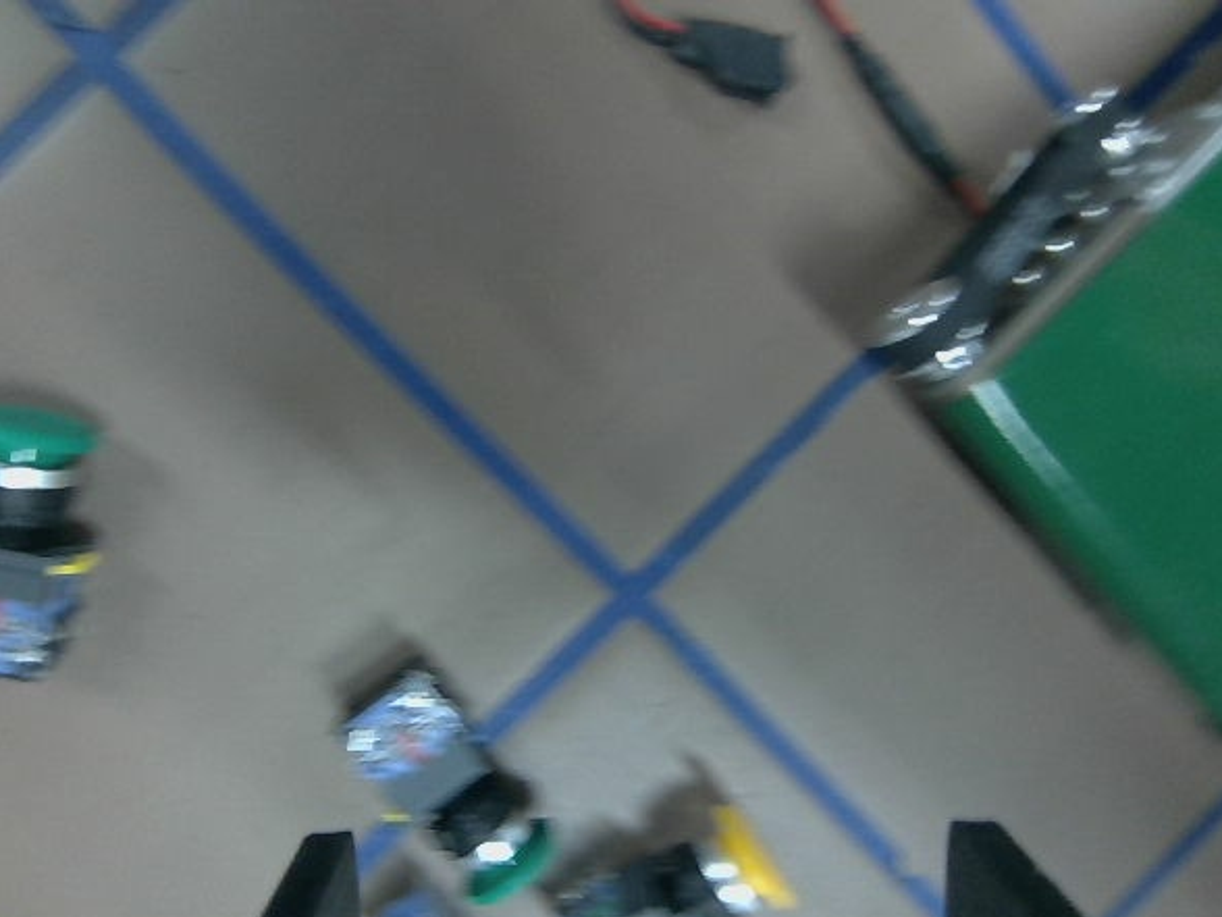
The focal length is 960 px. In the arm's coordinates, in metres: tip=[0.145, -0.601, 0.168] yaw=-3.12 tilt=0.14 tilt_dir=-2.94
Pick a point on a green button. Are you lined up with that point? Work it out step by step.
Green button: at (15, 435)
Spot straight below the gripper: (539, 621)
Error right in the image: about -0.152 m
Error up in the image: about 0.070 m
Image right, in the arm's axes = (cos(yaw), sin(yaw)) = (cos(-3.12), sin(-3.12)) = (-1.000, -0.022)
Image up, in the arm's axes = (-sin(yaw), cos(yaw)) = (0.022, -1.000)
Move = error right * image right + error up * image up = -0.152 * (-1.000, -0.022) + 0.070 * (0.022, -1.000) = (0.154, -0.067) m
Target = tip + move = (0.145, -0.601) + (0.154, -0.067) = (0.299, -0.668) m
Length of the move = sqrt(0.154^2 + (-0.067)^2) = 0.168 m
Lined up (within 0.02 m)? 0.168 >= 0.02, so no
